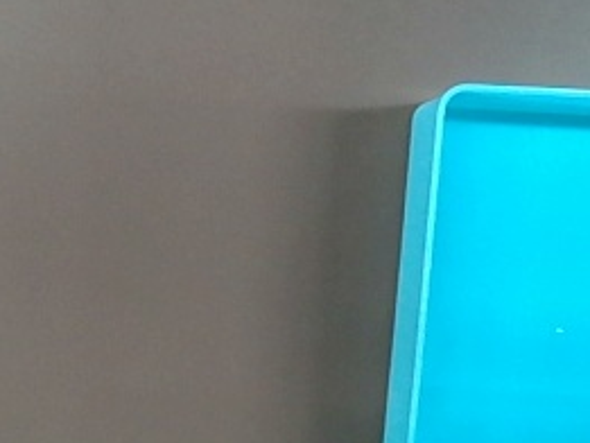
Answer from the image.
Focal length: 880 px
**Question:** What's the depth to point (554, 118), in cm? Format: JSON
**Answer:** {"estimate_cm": 60.2}

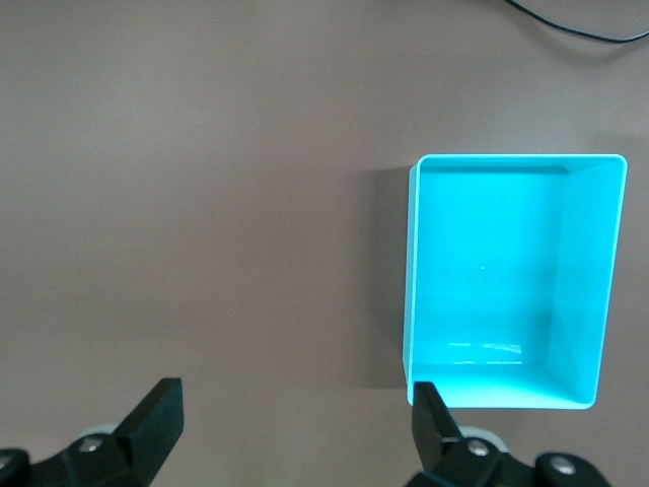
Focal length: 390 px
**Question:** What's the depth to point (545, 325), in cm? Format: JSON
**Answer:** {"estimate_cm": 59.5}

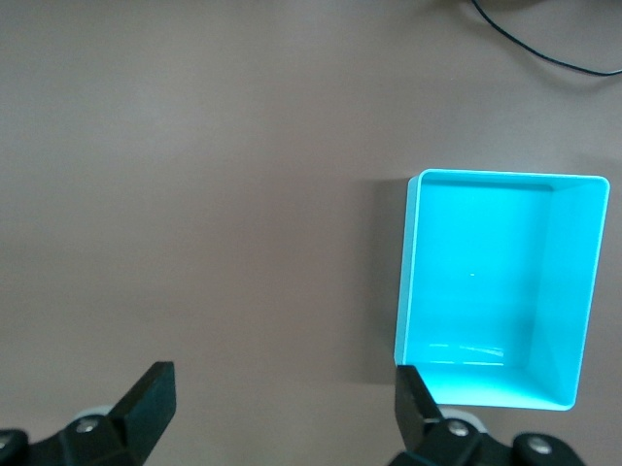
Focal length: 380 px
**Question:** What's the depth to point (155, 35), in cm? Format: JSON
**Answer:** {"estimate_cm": 55.3}

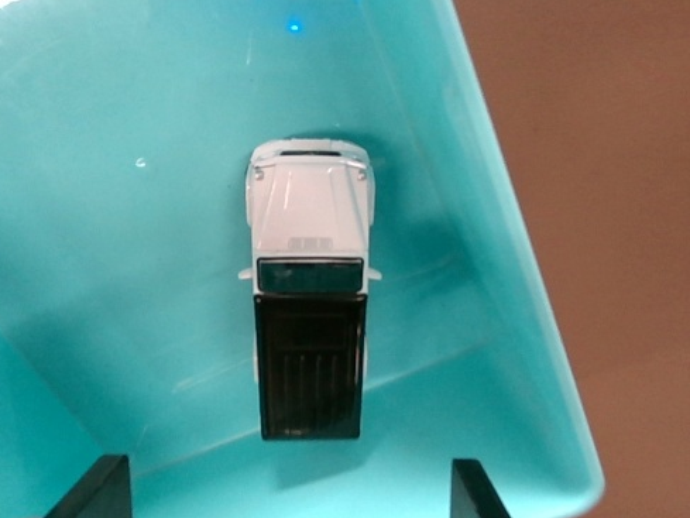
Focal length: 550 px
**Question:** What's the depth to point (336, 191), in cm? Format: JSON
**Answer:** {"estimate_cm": 21.0}

